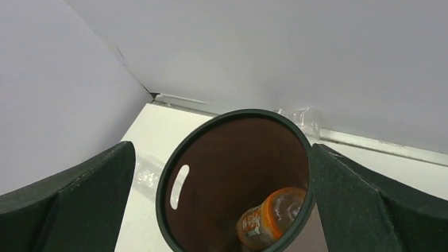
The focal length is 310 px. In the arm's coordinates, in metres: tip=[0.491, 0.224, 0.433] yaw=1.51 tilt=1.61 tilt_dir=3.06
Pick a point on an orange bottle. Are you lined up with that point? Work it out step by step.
Orange bottle: at (269, 219)
Spot straight below the gripper: below the image
Offset right in the image ≈ -0.039 m
Offset up in the image ≈ 0.066 m
Image right, in the arm's axes = (cos(yaw), sin(yaw)) = (cos(1.51), sin(1.51)) = (0.061, 0.998)
Image up, in the arm's axes = (-sin(yaw), cos(yaw)) = (-0.998, 0.061)
Move = offset right · image right + offset up · image up = -0.039 · (0.061, 0.998) + 0.066 · (-0.998, 0.061) = (-0.068, -0.035) m
New position = tip + move = (0.491, 0.224) + (-0.068, -0.035) = (0.423, 0.189) m
Length of the move = √((-0.068)² + (-0.035)²) = 0.076 m
Lined up (within 0.02 m)? 0.076 ≥ 0.02, so no
